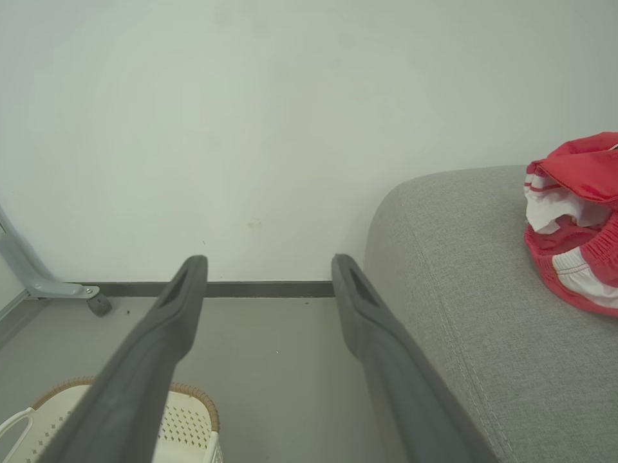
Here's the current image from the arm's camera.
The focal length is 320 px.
| depth reading for point [228, 106] | 556 mm |
| depth reading for point [292, 407] | 547 mm |
| depth reading for point [386, 246] | 453 mm |
| depth reading for point [494, 300] | 271 mm |
